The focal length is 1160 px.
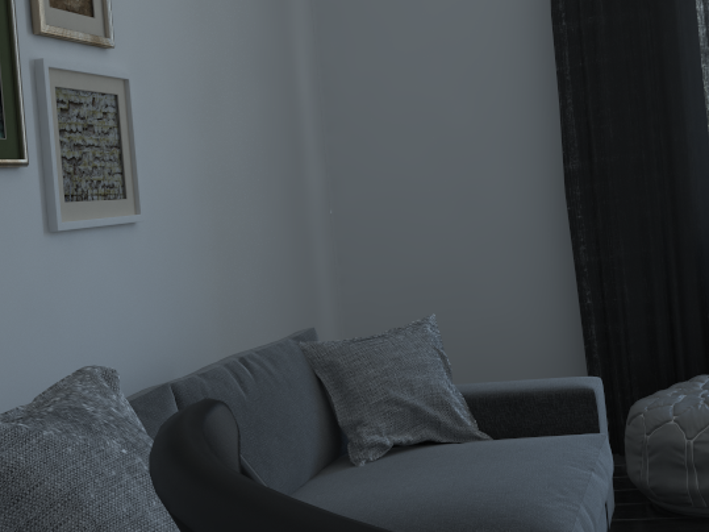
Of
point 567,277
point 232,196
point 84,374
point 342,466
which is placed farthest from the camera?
point 567,277

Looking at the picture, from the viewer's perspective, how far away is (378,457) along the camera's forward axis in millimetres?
3148

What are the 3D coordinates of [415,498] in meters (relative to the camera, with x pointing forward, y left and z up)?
(2.67, -0.14, -0.52)

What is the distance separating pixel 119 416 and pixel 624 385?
2.76 metres

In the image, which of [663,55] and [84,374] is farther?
[663,55]

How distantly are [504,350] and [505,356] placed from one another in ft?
0.07

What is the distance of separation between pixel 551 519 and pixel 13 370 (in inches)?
47.5

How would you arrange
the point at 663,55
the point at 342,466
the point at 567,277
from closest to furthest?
the point at 342,466 → the point at 663,55 → the point at 567,277

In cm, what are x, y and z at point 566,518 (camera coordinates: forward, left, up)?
(247, -45, -53)

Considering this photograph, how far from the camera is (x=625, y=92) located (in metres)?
4.27

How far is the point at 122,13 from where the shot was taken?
3204 mm

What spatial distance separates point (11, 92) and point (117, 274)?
0.61 meters

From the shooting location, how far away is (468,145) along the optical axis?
15.1 feet

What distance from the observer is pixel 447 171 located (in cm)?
464

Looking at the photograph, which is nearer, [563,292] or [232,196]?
[232,196]

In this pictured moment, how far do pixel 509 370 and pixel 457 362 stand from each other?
0.22m

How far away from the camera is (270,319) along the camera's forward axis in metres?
4.09

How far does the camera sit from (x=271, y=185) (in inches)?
165

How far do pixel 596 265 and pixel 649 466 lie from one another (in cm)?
98

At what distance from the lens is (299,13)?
4590mm

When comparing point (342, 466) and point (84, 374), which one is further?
point (342, 466)

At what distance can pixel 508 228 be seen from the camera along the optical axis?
15.1 feet

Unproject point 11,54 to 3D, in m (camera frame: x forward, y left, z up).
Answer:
(2.67, 0.77, 0.48)
